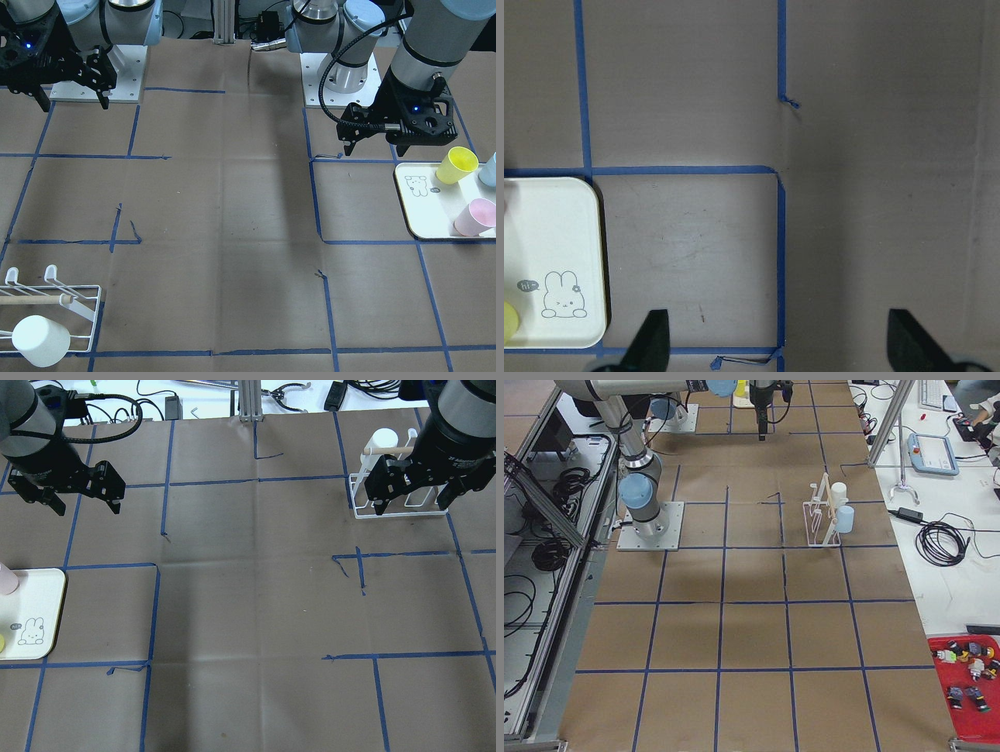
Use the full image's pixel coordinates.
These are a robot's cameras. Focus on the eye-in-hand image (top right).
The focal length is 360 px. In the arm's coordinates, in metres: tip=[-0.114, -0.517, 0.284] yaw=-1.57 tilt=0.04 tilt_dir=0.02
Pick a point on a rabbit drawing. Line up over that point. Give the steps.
Rabbit drawing: pixel (562, 294)
Spot straight below the gripper: (765, 215)
Gap right in the picture: about -0.266 m
Gap up in the picture: about -0.099 m
Picture right, in the arm's axes = (cos(yaw), sin(yaw)) = (cos(-1.57), sin(-1.57)) = (0.001, -1.000)
Picture up, in the arm's axes = (-sin(yaw), cos(yaw)) = (1.000, 0.001)
Move = gap right * picture right + gap up * picture up = -0.266 * (0.001, -1.000) + (-0.099) * (1.000, 0.001) = (-0.099, 0.266) m
Goal = tip + move = (-0.114, -0.517) + (-0.099, 0.266) = (-0.213, -0.251) m
Distance to move = sqrt((-0.099)^2 + 0.266^2) = 0.284 m
Lined up already (within 0.02 m)? 0.284 >= 0.02, so no
